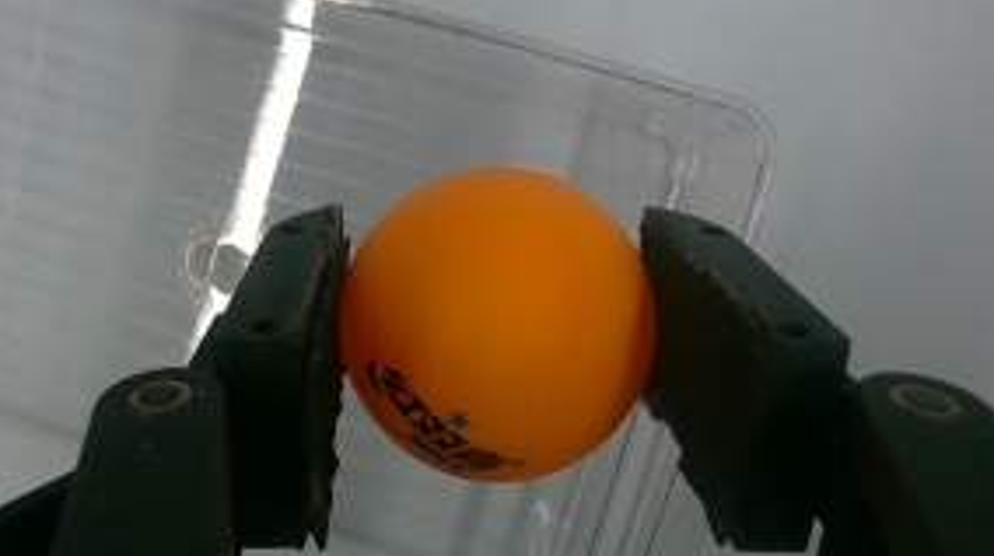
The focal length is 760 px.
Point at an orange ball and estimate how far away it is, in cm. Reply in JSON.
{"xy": [495, 305], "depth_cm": 7.3}
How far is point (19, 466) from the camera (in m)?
0.265
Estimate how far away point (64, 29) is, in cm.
24.2
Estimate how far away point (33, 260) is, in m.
0.254
